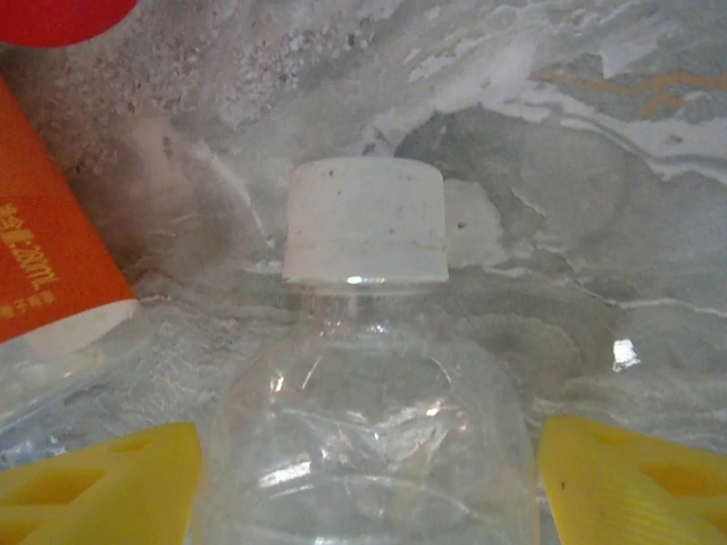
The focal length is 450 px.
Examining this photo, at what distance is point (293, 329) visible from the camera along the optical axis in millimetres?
112

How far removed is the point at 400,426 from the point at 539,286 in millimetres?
44

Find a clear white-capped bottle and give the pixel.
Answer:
(364, 221)

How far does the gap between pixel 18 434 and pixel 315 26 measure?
0.150 m

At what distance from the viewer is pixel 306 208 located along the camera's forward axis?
87 mm

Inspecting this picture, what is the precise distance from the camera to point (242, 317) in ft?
0.375

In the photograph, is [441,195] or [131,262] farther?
[131,262]

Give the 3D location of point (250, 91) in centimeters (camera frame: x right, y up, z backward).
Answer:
(-2.6, 4.1, -10.0)

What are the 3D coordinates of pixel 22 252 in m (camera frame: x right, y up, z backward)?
(-0.061, 0.004, -0.078)

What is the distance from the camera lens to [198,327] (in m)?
0.118

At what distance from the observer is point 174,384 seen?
123 millimetres

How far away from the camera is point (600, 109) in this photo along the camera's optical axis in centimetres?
8.8

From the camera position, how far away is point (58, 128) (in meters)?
0.111

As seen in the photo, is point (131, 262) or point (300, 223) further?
point (131, 262)

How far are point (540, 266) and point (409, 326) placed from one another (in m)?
0.032

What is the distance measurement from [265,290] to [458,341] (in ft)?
0.161

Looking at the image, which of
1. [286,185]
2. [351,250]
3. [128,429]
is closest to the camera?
[351,250]

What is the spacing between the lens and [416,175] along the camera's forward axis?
8.5 cm
